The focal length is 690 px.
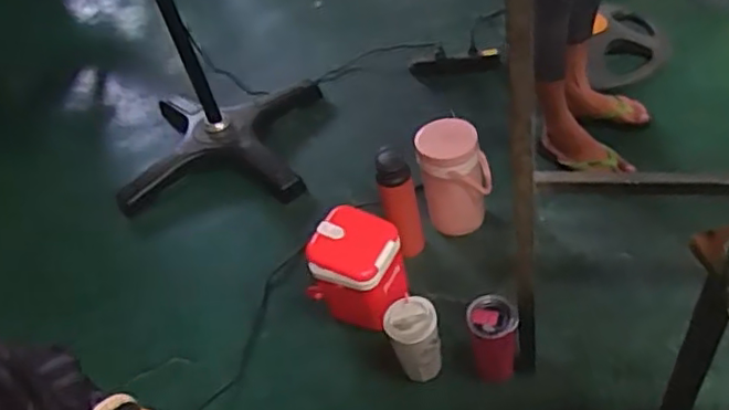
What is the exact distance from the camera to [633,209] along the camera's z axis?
158.0 cm

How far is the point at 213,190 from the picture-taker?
191.4 centimetres

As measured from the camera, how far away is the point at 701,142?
203.2 centimetres

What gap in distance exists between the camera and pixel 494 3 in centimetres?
241.9

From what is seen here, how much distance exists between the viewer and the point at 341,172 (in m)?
1.932

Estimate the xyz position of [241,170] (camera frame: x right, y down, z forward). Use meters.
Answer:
(-0.322, -0.093, 1.886)

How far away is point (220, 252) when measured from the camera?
6.417 feet

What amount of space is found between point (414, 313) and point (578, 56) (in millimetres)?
978

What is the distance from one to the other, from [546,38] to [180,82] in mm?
1446

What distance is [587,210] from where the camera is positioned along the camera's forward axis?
64.87 inches

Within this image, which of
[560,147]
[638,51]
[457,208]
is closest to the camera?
[457,208]

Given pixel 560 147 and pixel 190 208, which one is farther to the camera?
pixel 190 208

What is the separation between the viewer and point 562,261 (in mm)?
1627

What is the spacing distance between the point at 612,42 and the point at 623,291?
1.042 m

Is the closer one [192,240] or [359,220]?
[359,220]

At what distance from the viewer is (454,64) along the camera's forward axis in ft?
7.221

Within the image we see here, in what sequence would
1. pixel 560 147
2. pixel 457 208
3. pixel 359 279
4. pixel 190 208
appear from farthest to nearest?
1. pixel 190 208
2. pixel 560 147
3. pixel 457 208
4. pixel 359 279

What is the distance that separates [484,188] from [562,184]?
327 mm

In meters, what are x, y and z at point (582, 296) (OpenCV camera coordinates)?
(0.500, 0.211, 1.533)

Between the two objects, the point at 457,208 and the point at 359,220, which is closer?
the point at 359,220

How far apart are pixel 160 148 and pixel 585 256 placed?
129.8 cm

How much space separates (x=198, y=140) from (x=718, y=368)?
1.449 metres

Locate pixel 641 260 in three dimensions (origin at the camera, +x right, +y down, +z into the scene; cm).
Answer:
(64.6, 13.0, 154.3)
